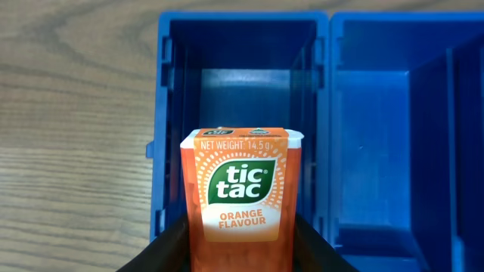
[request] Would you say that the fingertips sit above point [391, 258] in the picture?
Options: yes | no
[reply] yes
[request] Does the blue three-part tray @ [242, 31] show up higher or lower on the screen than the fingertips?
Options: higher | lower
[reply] higher
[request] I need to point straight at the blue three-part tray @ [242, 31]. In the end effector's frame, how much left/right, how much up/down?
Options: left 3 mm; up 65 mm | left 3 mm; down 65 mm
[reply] left 3 mm; up 65 mm
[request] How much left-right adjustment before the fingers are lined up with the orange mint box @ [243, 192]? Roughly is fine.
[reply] right 3 mm
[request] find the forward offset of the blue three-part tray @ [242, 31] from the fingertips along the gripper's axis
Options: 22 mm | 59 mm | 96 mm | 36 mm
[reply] 96 mm
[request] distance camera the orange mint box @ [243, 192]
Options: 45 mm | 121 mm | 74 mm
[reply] 74 mm
